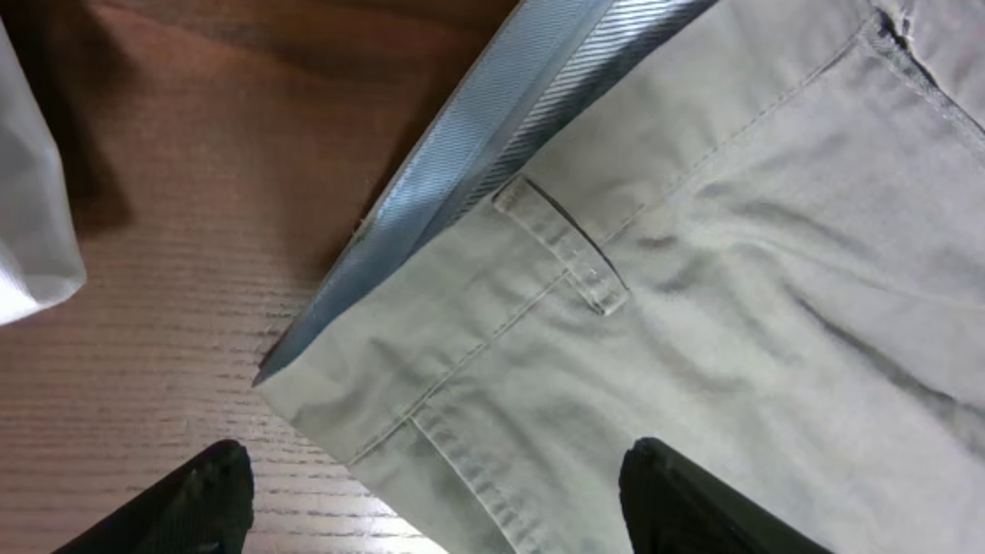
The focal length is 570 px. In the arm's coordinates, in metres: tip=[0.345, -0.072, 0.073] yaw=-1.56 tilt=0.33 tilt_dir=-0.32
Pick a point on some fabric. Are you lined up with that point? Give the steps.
Fabric: pixel (726, 295)
Going straight down, the gripper lands at: (407, 342)
Gap right in the image ≈ 0.102 m
Gap up in the image ≈ 0.014 m
Image right, in the arm's axes = (cos(yaw), sin(yaw)) = (cos(-1.56), sin(-1.56)) = (0.011, -1.000)
Image up, in the arm's axes = (-sin(yaw), cos(yaw)) = (1.000, 0.011)
Move = gap right × image right + gap up × image up = 0.102 × (0.011, -1.000) + 0.014 × (1.000, 0.011) = (0.015, -0.102) m
Goal = tip + move = (0.345, -0.072) + (0.015, -0.102) = (0.360, -0.174) m
Distance to move = √(0.015² + (-0.102)²) = 0.103 m
Lined up (within 0.02 m)? 0.103 ≥ 0.02, so no
